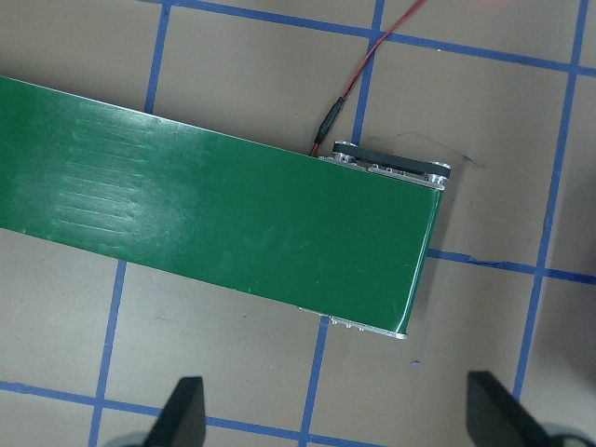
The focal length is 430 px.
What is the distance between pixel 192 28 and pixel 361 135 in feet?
0.77

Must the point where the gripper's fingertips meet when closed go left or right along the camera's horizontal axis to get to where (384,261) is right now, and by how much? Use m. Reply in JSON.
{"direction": "right", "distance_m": 0.071}

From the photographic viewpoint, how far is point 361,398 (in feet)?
1.67

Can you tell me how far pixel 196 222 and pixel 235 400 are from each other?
0.738ft

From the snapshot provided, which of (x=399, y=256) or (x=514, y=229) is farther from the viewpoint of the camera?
(x=514, y=229)

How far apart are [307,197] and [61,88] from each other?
12.71 inches

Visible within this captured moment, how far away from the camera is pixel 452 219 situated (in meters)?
0.51

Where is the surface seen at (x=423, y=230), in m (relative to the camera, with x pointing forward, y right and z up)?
(0.438, 0.122, -0.010)

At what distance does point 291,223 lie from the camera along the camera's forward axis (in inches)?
17.31

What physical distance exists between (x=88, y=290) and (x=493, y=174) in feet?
1.63

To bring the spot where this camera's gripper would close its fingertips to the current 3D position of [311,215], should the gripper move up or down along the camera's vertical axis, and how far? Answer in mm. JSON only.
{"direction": "up", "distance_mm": 65}

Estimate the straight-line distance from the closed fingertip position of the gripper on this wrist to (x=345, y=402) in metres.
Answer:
0.39

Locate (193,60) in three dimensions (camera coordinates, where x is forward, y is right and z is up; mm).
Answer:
(503, -129, 188)

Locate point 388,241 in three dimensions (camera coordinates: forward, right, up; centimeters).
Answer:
(43.9, 8.7, -2.1)

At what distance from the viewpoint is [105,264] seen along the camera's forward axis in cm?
50.7

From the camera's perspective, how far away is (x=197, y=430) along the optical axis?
0.448 feet

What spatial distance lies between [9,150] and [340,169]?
0.34 m

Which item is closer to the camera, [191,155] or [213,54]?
[191,155]

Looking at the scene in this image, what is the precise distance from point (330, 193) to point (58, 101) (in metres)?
0.29

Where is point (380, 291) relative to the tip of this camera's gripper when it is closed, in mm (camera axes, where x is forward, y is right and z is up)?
(280, 68, -12)

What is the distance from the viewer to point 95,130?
44.0 centimetres

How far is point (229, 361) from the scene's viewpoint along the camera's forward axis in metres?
0.51

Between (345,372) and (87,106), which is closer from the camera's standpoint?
(87,106)

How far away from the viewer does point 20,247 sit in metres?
0.51

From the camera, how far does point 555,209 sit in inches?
19.88
